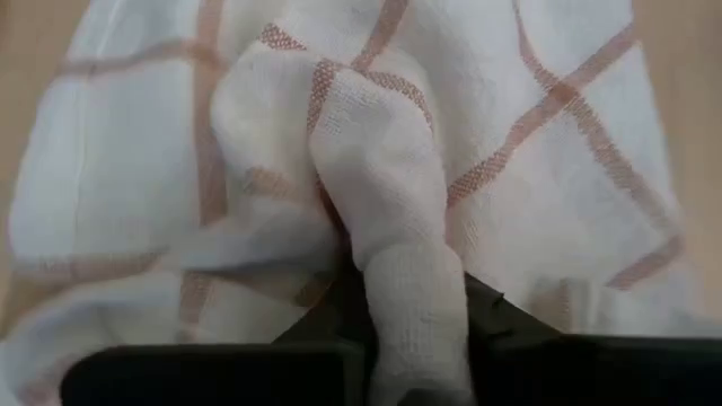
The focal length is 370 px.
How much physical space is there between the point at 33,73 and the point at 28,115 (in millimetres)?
17

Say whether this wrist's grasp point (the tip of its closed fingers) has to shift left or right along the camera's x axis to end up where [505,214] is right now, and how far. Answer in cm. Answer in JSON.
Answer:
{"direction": "right", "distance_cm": 3.5}

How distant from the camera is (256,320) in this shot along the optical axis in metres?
0.11

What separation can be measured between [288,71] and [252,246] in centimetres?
5.1

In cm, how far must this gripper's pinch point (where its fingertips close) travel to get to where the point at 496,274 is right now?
3.3

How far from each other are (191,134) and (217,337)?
0.221 ft

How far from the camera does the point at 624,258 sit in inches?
4.62

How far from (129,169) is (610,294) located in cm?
16.6

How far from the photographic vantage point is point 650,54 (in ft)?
0.44

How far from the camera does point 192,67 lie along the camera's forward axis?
0.13 m

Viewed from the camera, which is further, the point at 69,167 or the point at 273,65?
the point at 69,167

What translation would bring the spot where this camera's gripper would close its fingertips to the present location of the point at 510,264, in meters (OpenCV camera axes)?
(0.036, 0.000, 0.008)

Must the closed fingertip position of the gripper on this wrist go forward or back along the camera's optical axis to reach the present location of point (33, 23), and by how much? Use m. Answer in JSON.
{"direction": "forward", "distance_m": 0.037}

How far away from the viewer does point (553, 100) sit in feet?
0.40

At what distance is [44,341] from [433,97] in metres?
0.15

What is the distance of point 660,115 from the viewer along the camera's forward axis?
12.8 centimetres

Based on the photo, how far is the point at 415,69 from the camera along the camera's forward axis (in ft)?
0.37

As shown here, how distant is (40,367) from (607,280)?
186mm

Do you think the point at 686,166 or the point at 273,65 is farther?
the point at 686,166

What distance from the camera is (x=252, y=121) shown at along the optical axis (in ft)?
0.34

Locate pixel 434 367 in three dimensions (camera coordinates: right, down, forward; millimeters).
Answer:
(13, 29, 65)

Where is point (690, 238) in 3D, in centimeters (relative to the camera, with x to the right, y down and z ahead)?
(11.0, 1.1, 12.1)

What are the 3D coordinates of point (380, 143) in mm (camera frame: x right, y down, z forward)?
(4, -15, 89)

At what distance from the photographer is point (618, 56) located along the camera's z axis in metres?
0.13
